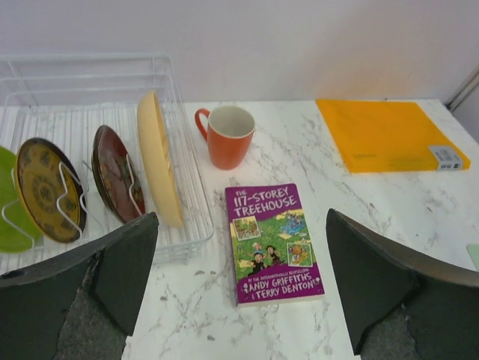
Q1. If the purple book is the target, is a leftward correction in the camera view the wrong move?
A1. yes

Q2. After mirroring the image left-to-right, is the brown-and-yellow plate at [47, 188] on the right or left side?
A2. right

